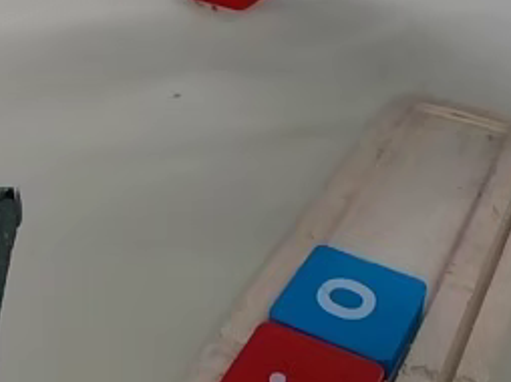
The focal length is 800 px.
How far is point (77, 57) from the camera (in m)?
0.321
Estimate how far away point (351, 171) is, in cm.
24.4
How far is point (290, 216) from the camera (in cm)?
24.5
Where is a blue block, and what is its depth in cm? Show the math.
Location: (349, 302)
Opposite edges: (296, 275), (413, 333)
Span in pixels = sqrt((413 - 296)^2 + (333 - 275)^2) = 131 px
Actual span ≈ 3.0 cm
Distance = focal length * actual span / span in pixels = 800 * 3.0 / 131 = 18.3 cm
